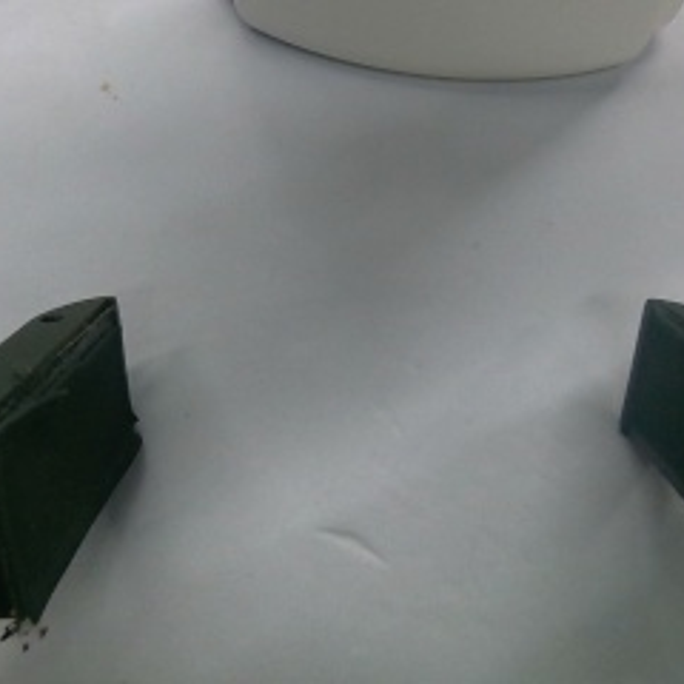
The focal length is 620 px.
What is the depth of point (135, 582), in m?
0.091
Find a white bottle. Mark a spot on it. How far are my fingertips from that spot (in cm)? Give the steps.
Where the fingertips would meet: at (394, 353), depth ≈ 11.2 cm
White bottle: at (454, 38), depth ≈ 12.7 cm
Ahead = object depth - fingertip depth = 12.7 - 11.2 = 1.5 cm
Right of the fingertips ≈ 1.4 cm
Down from the fingertips ≈ -6.5 cm
Total distance = √(ahead² + right² + down²) = √(1.5² + 1.4² + (-6.5)²) = 6.8 cm
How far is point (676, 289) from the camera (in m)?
0.113
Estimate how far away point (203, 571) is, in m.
0.092
